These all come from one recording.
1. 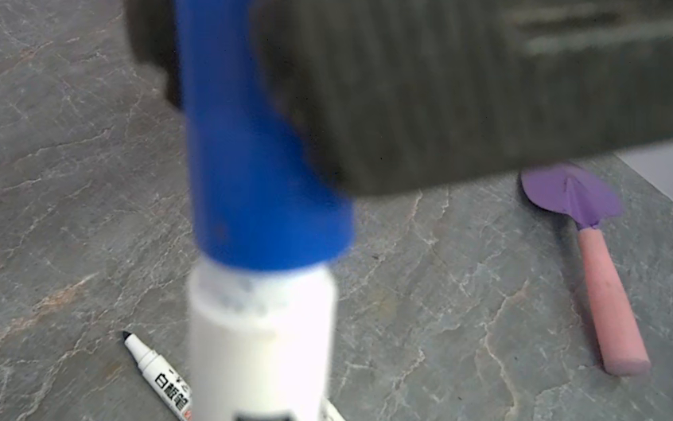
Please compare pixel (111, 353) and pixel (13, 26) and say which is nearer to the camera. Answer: pixel (111, 353)
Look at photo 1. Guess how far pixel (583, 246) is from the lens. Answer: ~453 millimeters
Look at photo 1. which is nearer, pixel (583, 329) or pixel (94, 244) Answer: pixel (94, 244)
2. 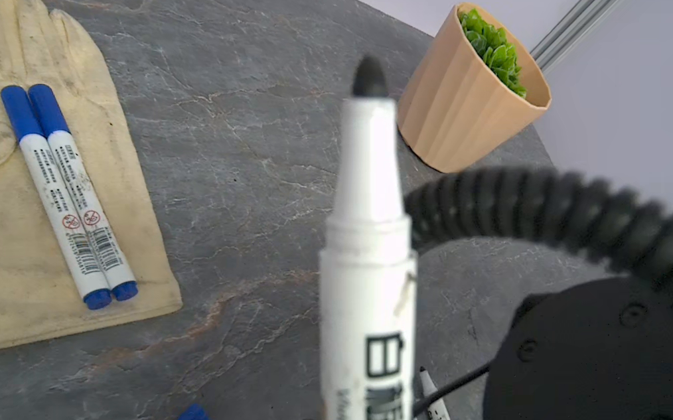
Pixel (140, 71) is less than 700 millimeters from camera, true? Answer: yes
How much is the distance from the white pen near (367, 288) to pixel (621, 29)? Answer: ~876 millimeters
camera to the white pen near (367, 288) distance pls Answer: ~54 millimeters
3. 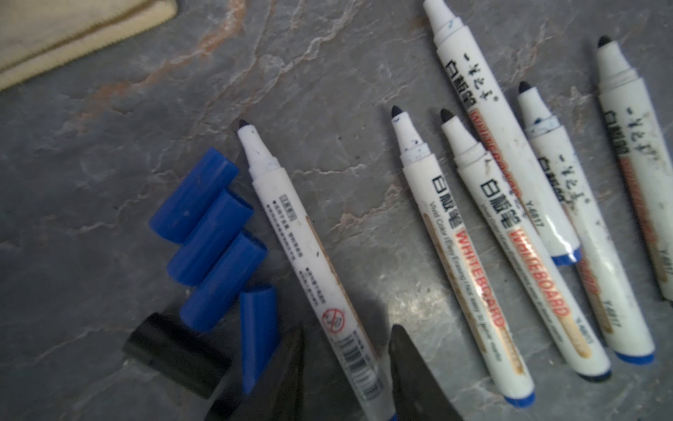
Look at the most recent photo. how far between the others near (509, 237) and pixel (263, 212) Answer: ~103 millimeters
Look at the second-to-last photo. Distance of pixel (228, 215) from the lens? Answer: ~335 millimeters
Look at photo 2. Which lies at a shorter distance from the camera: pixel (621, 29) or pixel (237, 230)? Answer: pixel (237, 230)
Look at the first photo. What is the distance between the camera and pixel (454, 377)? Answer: ~364 millimeters
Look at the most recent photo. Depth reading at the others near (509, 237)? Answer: ~99 millimeters
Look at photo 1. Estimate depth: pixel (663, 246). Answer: ~527 millimeters
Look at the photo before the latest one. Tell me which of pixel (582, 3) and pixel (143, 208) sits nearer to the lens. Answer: pixel (143, 208)
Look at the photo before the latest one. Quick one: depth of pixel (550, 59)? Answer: ~832 millimeters
